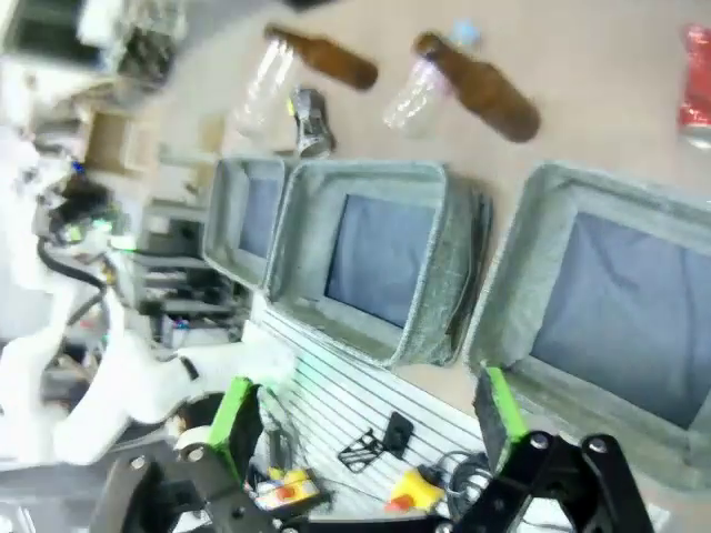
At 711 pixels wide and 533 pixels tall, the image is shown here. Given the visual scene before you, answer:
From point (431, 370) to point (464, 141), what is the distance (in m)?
0.294

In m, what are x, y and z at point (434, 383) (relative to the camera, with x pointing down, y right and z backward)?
(0.141, 0.101, -0.498)

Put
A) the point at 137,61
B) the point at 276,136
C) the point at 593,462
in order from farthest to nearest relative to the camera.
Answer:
the point at 137,61
the point at 276,136
the point at 593,462

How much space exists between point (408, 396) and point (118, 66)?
16.520 ft

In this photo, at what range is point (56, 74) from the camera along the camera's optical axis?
11.609 ft

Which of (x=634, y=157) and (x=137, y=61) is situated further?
(x=137, y=61)

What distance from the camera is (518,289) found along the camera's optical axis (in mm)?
409

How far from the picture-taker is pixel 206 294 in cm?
259.4

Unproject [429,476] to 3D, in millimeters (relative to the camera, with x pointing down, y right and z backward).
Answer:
(352, 126, -631)

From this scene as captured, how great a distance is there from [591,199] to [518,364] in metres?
0.192

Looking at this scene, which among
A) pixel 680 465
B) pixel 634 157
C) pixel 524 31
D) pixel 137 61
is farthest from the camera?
pixel 137 61

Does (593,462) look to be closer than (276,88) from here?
Yes

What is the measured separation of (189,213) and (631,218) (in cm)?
230.9

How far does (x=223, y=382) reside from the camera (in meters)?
0.904

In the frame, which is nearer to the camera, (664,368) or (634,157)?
(664,368)

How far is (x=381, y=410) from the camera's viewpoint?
2.454ft

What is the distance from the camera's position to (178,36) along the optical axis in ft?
13.264

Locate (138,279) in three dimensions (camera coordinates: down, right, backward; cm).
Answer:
(3.4, -127.6, -213.6)

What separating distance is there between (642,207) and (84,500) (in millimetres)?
3980

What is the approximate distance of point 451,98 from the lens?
49.4 cm

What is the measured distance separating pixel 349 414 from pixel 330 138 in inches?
21.52

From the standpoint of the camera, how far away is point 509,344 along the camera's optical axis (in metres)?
0.415

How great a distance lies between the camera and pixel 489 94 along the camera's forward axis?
1.101ft
